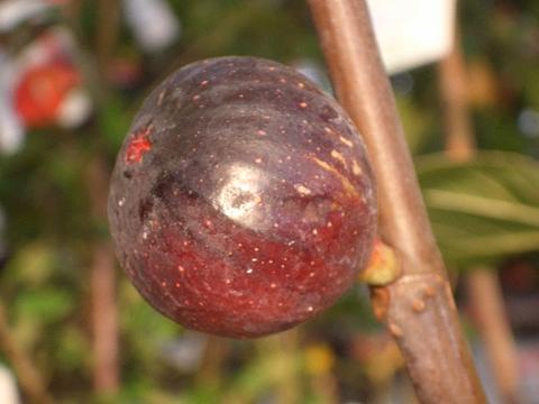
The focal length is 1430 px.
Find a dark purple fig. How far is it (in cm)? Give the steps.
Location: (241, 199)
Edges: (228, 57), (255, 336)
Size in the image = √((255 − 228)² + (336 − 57)²) = 280 px
Physical size ≈ 4.2 cm
Depth = focal length × physical size / size in the image = 1430 × 4.2 / 280 = 21.4 cm
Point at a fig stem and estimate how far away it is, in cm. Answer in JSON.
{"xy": [381, 266], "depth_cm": 22.5}
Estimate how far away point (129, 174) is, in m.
0.22
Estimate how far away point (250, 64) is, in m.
0.22
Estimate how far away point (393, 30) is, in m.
0.33
